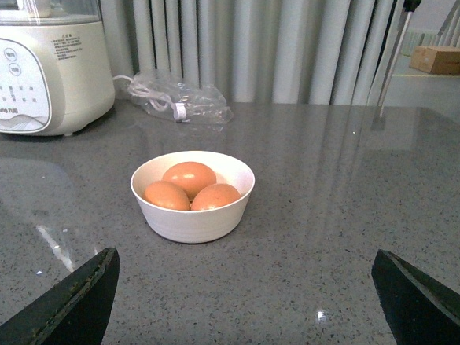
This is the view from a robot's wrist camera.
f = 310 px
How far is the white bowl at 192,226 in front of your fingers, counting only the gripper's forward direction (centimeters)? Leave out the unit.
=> 14.1
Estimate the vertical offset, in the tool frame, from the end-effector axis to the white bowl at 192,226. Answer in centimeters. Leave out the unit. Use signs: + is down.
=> 9.3
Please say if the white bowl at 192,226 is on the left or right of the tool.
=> left
